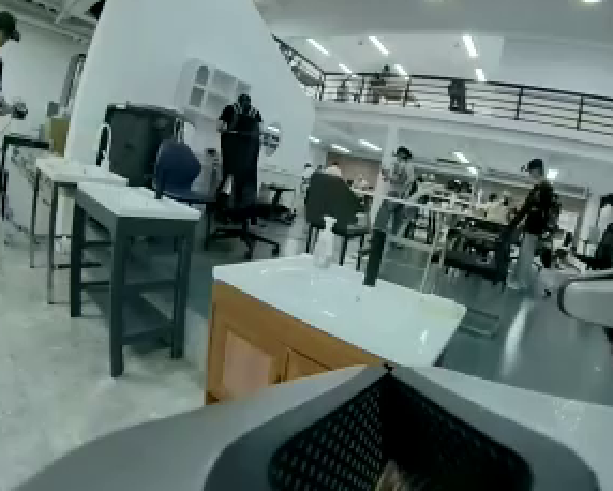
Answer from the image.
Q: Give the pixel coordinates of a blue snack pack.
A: I don't see a blue snack pack.
Q: What's the camera depth reading for the counter at (335, 296)? (Unit: m) Reply in plain English.
A: I'd estimate 0.90 m.
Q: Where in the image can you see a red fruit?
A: The camera can't see the red fruit from here.
Q: the point at (258, 136) vs the point at (592, 56), which is further away
Reply in plain English.
A: Looks like the point at (592, 56).
